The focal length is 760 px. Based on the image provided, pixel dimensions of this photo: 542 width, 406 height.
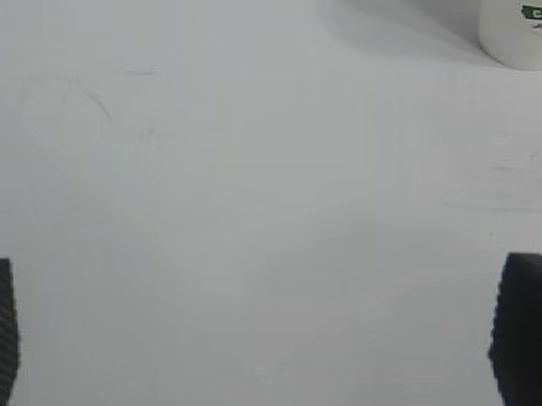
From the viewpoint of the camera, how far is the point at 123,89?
46.0 centimetres

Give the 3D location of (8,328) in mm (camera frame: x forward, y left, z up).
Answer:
(121, 41, -19)

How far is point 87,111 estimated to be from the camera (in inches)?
17.77

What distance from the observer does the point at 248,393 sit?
37.0 centimetres

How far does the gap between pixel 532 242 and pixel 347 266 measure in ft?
0.328

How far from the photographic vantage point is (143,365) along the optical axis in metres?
0.376

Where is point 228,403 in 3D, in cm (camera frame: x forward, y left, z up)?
(36.8, 2.0, -9.3)

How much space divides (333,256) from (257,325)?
0.180 ft

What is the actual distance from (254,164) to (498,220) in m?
0.137

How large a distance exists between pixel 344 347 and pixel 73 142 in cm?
19.3

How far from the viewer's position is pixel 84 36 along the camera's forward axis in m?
0.481

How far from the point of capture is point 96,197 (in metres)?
0.422

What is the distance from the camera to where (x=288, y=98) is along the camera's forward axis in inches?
18.09

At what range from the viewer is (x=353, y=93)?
46.2 centimetres

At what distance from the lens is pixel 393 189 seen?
1.404 ft

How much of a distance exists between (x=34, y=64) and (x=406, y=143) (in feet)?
0.767

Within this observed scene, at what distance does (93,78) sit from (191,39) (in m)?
0.067

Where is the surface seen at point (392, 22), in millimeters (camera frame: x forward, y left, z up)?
(492, -79, 118)

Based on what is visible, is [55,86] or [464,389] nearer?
[464,389]

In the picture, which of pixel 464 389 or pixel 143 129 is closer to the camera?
pixel 464 389
